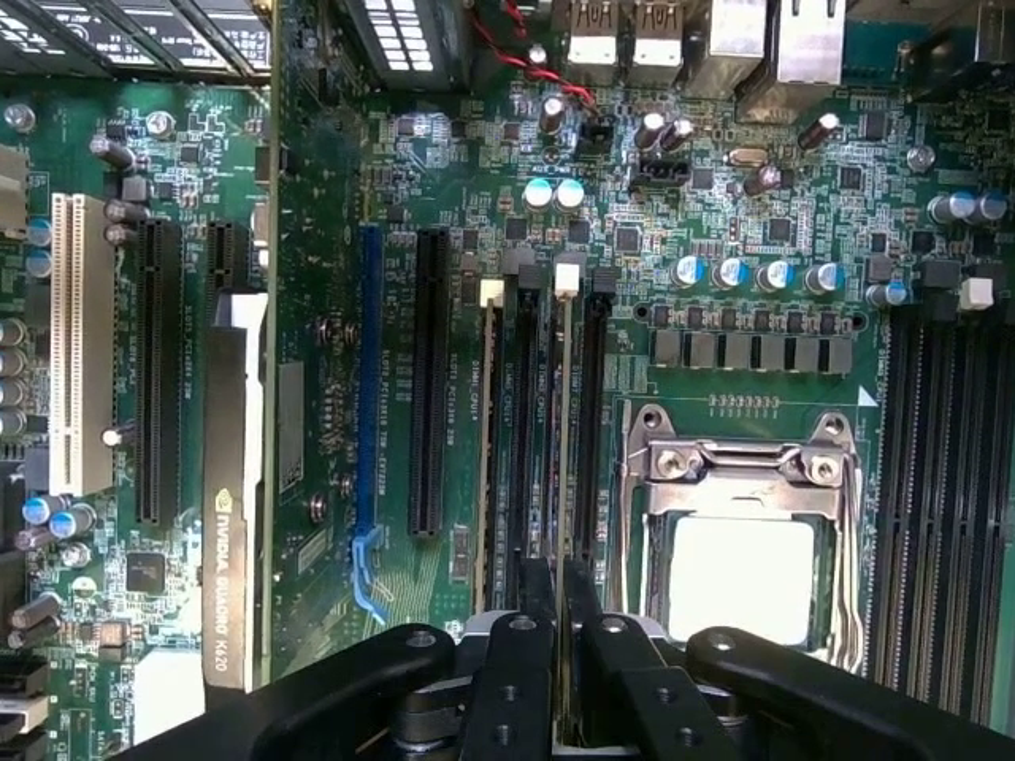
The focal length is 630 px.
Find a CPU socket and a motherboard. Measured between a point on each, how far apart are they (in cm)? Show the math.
CPU socket: pixel (744, 541), depth ≈ 18.5 cm
Motherboard: pixel (762, 208), depth ≈ 18.7 cm
Offset in the image plane ≈ 10.0 cm
Depth offset = 18.7 - 18.5 = 0.2 cm
Total distance = sqrt(offset in the image plane^2 + depth offset^2) = sqrt(10.0^2 + 0.2^2) = 10.0 cm
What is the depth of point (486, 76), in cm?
18.5
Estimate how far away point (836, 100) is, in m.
0.19
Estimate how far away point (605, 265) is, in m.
0.19
